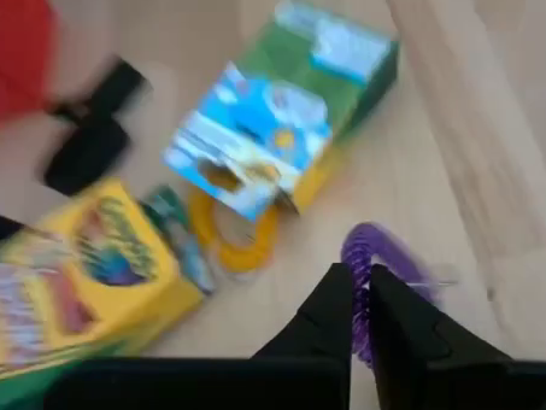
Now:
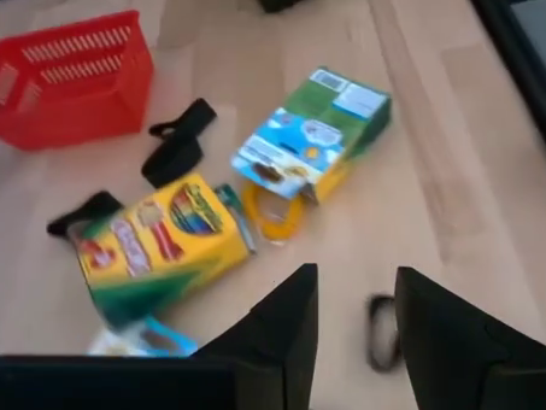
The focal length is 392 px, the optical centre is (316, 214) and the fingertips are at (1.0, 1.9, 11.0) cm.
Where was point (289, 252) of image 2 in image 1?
[261, 286]
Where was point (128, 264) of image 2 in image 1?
[10, 344]
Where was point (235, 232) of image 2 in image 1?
[176, 274]
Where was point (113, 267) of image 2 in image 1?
out of view
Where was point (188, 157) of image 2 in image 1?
[104, 150]
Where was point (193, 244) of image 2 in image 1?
[112, 301]
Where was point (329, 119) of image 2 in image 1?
[307, 83]
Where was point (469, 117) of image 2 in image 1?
[509, 65]
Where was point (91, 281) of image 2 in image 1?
out of view
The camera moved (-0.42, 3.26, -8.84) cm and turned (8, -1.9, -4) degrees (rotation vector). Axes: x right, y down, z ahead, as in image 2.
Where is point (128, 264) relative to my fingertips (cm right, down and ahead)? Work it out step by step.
Same point in image 1: (10, 344)
Lens distortion: small
Without the rotation = (10, 344) rotated by (-8, 1.9, 4) degrees = (4, 381)
Shift in x = 4 - 128 = -124 px
Pixels from centre = 4 - 316 = -312 px
Depth = (focal length × move right - pixels from centre × move ahead) / shift = (392 × (-0.42) - (-312) × (-8.84)) / (-124) = (-164.64 - 2758.08) / (-124) = -2922.72 / (-124) = 23.6 cm
Right of the camera ≈ -11.4 cm
Down from the camera ≈ 3.1 cm
From the fingertips = (right, down, depth) - fingertips = (-11.4, 3.1, 23.6) - (1.0, 1.9, 11.0) = (-12.4, 1.2, 12.6) cm
Between the fingers? no
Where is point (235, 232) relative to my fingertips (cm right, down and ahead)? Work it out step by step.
Same point in image 1: (176, 274)
Lens distortion: small
Without the rotation = (176, 274) rotated by (-8, 1.9, 4) degrees = (181, 321)
Shift in y = 321 - 232 = 89 px
Pixels from centre = 321 - 214 = 107 px
Depth = (focal length × move down - pixels from centre × move ahead) / shift = (392 × 3.26 - 107 × (-8.84)) / 89 = (1277.92 - (-945.88)) / 89 = 2223.8 / 89 = 25.0 cm
Right of the camera = (x - centre x) × depth / focal length = (235 - 316) × 25.0 / 392 = -5.2 cm
Down from the camera = (y - centre y) × depth / focal length = (232 - 214) × 25.0 / 392 = 1.1 cm
From the fingertips = (right, down, depth) - fingertips = (-5.2, 1.1, 25.0) - (1.0, 1.9, 11.0) = (-6.2, -0.8, 14.0) cm
Between the fingers? no
